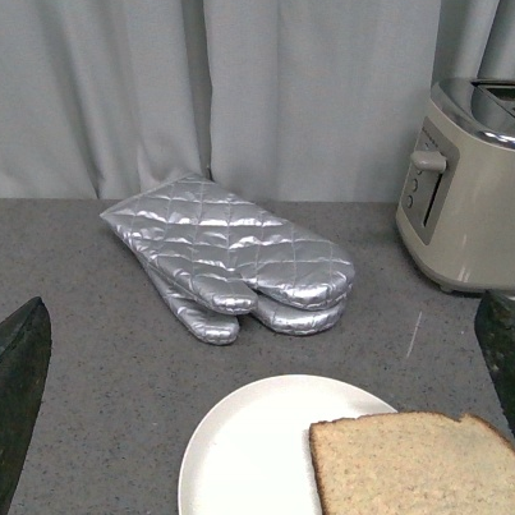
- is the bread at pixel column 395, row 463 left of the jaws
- No.
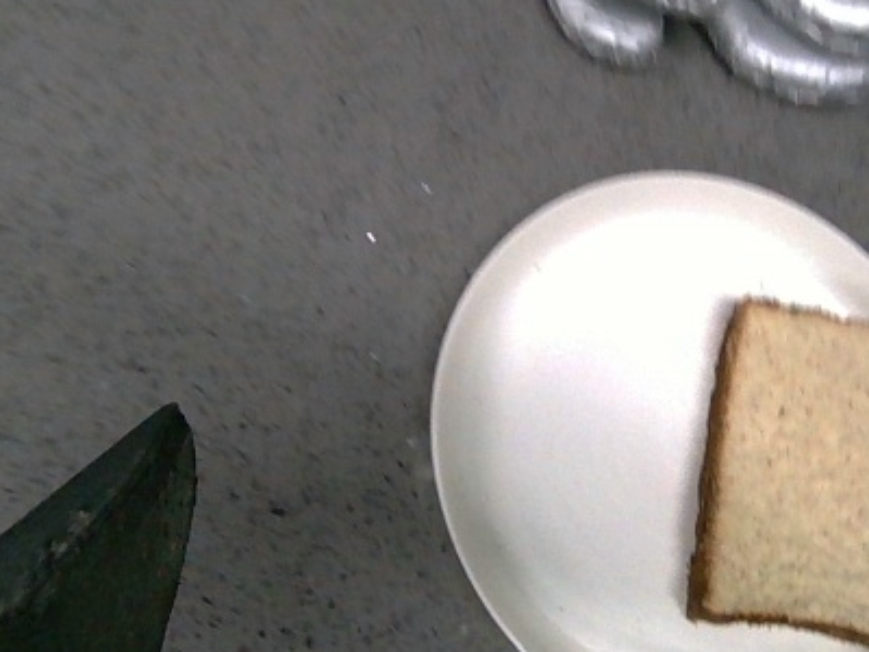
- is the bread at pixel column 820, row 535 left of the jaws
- No.
